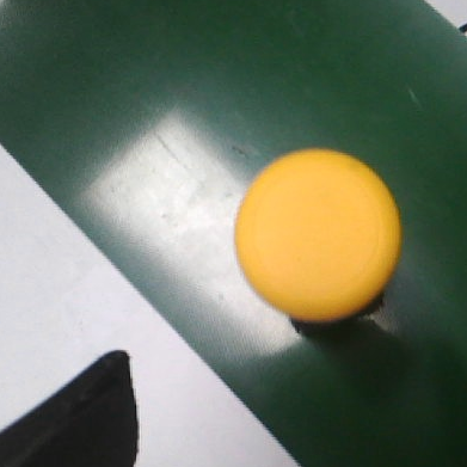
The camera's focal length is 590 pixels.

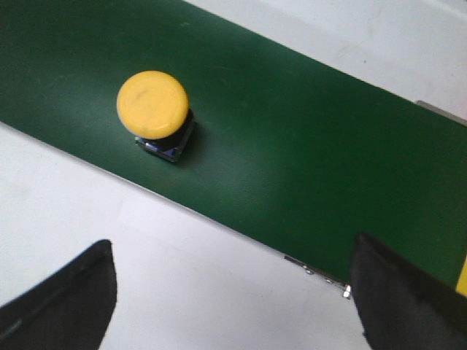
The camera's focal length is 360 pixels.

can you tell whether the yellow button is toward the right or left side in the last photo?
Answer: left
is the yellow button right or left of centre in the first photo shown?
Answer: right
